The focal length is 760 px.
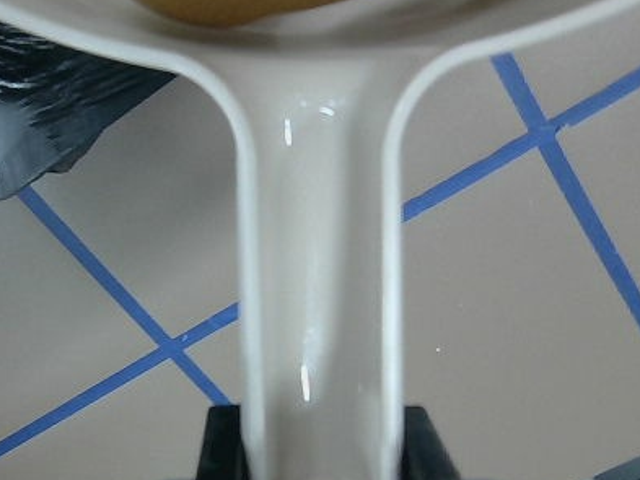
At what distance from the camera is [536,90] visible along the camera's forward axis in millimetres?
382

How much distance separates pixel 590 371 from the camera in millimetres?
464

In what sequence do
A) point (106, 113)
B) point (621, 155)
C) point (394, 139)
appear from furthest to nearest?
point (621, 155)
point (106, 113)
point (394, 139)

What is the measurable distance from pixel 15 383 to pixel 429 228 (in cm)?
26.2

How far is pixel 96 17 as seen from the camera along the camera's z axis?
0.563ft

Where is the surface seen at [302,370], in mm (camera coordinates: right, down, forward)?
(-4, 25, 148)

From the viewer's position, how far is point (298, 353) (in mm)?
148

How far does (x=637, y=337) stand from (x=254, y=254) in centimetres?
37.2

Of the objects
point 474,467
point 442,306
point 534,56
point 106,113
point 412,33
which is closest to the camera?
point 412,33

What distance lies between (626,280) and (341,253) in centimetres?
33.4

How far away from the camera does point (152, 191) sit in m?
0.395

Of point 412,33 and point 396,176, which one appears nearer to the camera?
point 396,176

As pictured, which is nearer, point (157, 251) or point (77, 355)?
point (157, 251)

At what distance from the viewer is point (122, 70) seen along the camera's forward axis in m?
0.262

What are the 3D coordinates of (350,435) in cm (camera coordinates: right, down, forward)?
(0.6, 3.8, 14.7)

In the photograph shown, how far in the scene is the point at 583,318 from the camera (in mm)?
446

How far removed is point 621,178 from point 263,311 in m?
0.313

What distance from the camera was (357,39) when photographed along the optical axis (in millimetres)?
183

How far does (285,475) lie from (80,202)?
0.931 feet

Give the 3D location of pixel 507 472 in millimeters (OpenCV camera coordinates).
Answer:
(121, 151, 499)

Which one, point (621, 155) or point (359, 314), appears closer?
point (359, 314)

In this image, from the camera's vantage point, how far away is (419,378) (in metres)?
0.461

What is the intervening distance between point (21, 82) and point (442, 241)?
0.238 metres
